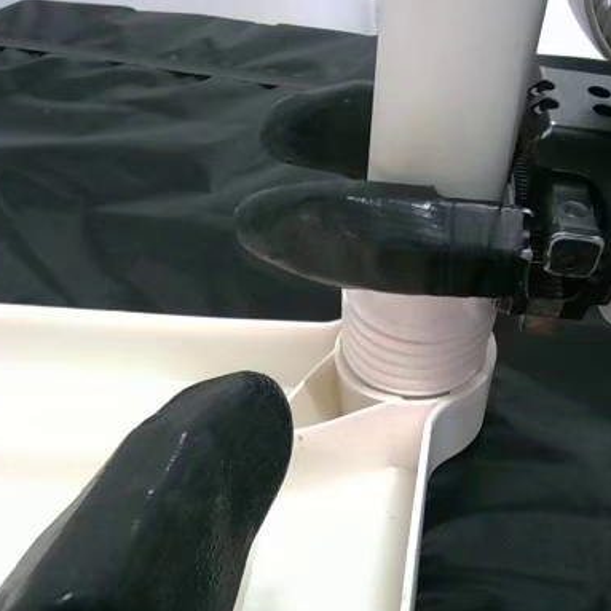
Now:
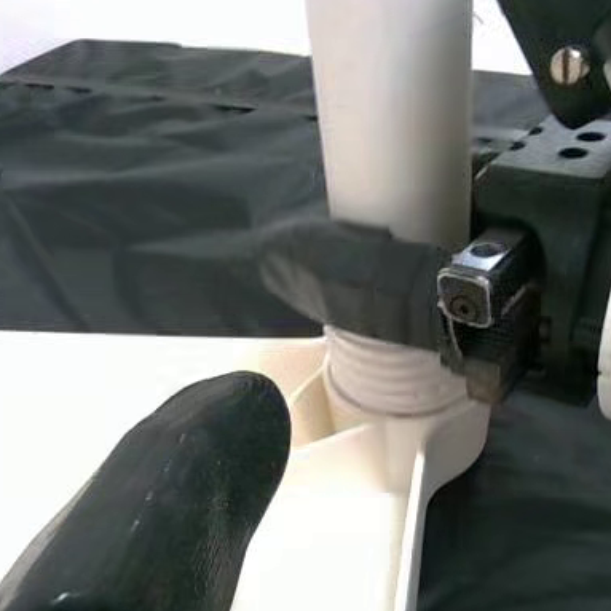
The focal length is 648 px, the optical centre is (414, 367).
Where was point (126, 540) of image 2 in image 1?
on the gripper
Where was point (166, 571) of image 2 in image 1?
on the gripper
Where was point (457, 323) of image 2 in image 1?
moved
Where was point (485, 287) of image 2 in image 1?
moved
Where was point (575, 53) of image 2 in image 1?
moved
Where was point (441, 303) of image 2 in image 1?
moved
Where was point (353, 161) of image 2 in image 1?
moved
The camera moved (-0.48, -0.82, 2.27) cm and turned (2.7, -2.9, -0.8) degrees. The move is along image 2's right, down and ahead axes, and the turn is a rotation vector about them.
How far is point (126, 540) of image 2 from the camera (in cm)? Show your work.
In image 1: it moves with the camera, so can't triangulate
Depth by eye ≈ 5.9 cm
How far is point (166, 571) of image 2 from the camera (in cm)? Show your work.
In image 1: it moves with the camera, so can't triangulate
Depth by eye ≈ 6.1 cm
